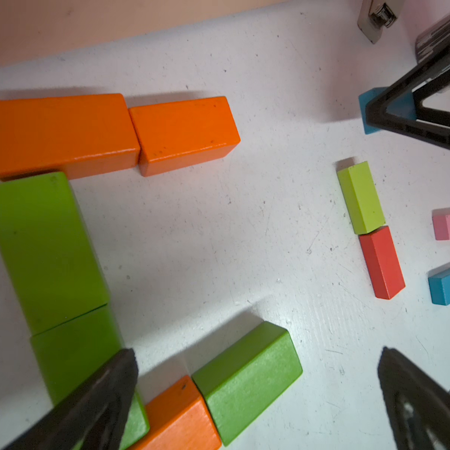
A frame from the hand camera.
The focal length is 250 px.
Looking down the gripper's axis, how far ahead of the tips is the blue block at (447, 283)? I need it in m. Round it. 0.16 metres
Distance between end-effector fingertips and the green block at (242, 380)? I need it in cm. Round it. 6 centimetres
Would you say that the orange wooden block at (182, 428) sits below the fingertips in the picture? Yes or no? yes
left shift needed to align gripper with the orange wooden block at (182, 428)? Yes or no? yes
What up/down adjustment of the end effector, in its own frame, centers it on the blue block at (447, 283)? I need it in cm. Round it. down 10 centimetres
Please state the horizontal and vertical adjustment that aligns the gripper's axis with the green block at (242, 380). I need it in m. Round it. left 0.01 metres and down 0.05 metres
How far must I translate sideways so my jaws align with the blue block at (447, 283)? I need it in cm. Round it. right 22 centimetres
